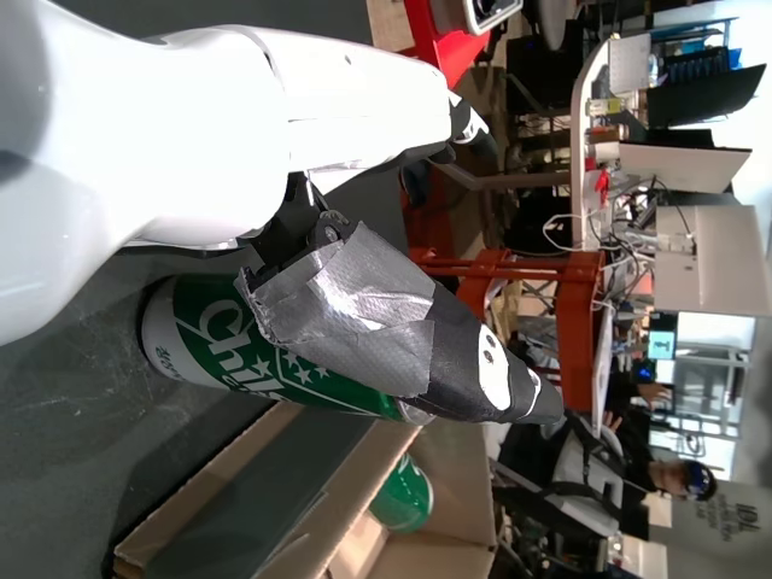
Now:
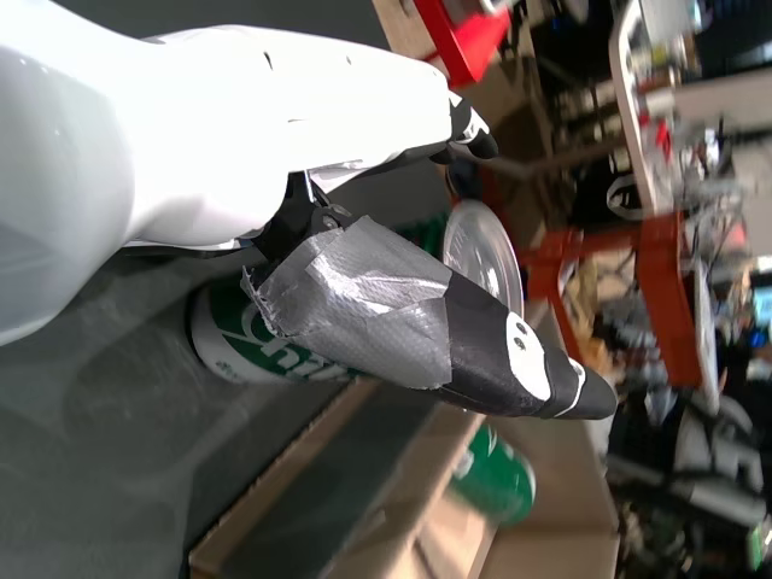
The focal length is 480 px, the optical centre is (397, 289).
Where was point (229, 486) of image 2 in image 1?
[160, 483]
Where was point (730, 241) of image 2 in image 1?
[639, 288]
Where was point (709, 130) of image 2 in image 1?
[642, 186]
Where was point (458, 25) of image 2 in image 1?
[442, 35]
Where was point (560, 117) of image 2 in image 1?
[517, 134]
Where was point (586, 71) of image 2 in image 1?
[549, 98]
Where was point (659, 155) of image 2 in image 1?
[596, 198]
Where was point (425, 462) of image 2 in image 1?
[348, 489]
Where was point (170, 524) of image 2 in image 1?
[100, 516]
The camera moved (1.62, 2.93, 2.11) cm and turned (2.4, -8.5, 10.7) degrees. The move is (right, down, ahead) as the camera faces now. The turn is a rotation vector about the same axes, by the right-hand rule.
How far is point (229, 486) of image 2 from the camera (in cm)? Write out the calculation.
Same point in image 1: (160, 483)
Lens distortion: small
Corrected for the turn = (160, 483) rotated by (-2.4, 8.5, -10.7) degrees = (279, 529)
Disparity in x = 279 − 229 = 50 px
Pixels from centre = 279 − 397 = -118 px
Depth = (focal length × move right − pixels from centre × move ahead) / disparity = (480 × 1.62 − (-118) × 2.11) / 50 = (777.6 − (-248.98)) / 50 = 1026.58 / 50 = 20.5 cm
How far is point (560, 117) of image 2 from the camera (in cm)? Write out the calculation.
Same point in image 1: (517, 134)
Lens distortion: small
Corrected for the turn = (517, 134) rotated by (-2.4, 8.5, -10.7) degrees = (563, 123)
Disparity in y = 123 − 117 = 6 px, too small to triangulate
Estimated depth ≈ 303.9 cm
